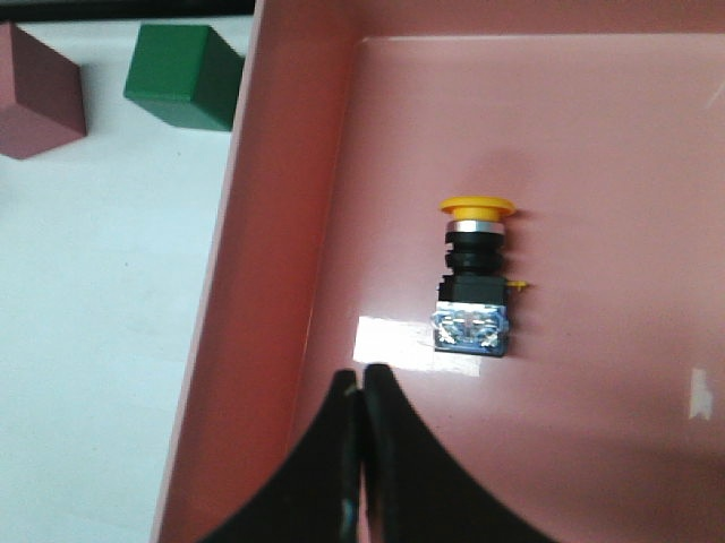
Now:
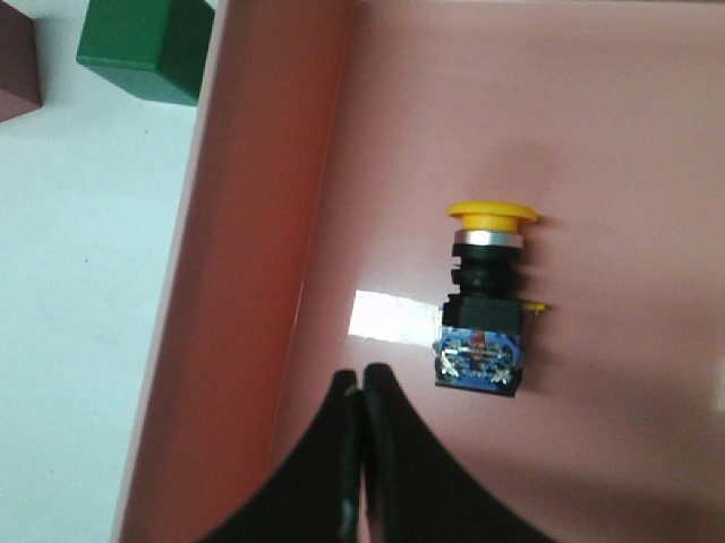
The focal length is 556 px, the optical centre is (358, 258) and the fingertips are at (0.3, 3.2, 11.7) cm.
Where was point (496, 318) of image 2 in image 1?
[484, 292]
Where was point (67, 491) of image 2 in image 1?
[114, 468]
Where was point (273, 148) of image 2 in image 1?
[293, 161]
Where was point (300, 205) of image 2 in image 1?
[314, 212]
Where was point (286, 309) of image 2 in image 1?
[303, 303]
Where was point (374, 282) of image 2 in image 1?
[379, 273]
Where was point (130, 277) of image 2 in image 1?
[166, 278]
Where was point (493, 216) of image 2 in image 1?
[478, 208]
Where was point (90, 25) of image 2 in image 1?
[135, 66]
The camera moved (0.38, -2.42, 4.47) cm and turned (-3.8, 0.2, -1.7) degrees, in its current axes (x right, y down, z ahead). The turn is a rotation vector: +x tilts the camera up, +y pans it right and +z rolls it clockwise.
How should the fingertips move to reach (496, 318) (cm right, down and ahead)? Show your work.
Same point in image 1: (484, 292)
Lens distortion: small
With the camera's turn undone = (484, 292) rotated by (3.8, -0.2, 1.7) degrees = (481, 259)
Parallax in y = 259 - 318 = -59 px
Pixels from centre = 259 - 258 = 1 px
Depth = (focal length * move down - pixels from centre * move ahead) / parallax = (556 * (-2.42) - 1 * 4.47) / (-59) = (-1345.52 - 4.47) / (-59) = -1349.99 / (-59) = 22.9 cm
Right of the camera = (x - centre x) * depth / focal length = (496 - 358) * 22.9 / 556 = 5.7 cm
Down from the camera = (y - centre y) * depth / focal length = (318 - 258) * 22.9 / 556 = 2.5 cm
Offset = (right, down, depth) - fingertips = (5.7, 2.5, 22.9) - (0.3, 3.2, 11.7) = (5.4, -0.7, 11.2) cm
Between the fingers? no
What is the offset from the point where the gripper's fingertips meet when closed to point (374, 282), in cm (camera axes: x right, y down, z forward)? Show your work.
Same point in image 1: (379, 273)
Lens distortion: small
With the camera's turn undone = (379, 273) rotated by (3.8, -0.2, 1.7) degrees = (377, 237)
Parallax in y = 237 - 282 = -45 px
Pixels from centre = 237 - 258 = -21 px
Depth = (focal length * move down - pixels from centre * move ahead) / parallax = (556 * (-2.42) - (-21) * 4.47) / (-45) = (-1345.52 - (-93.87)) / (-45) = -1251.65 / (-45) = 27.8 cm
Right of the camera = (x - centre x) * depth / focal length = (374 - 358) * 27.8 / 556 = 0.8 cm
Down from the camera = (y - centre y) * depth / focal length = (282 - 258) * 27.8 / 556 = 1.2 cm
Offset = (right, down, depth) - fingertips = (0.8, 1.2, 27.8) - (0.3, 3.2, 11.7) = (0.5, -2.0, 16.1) cm
Between the fingers? no
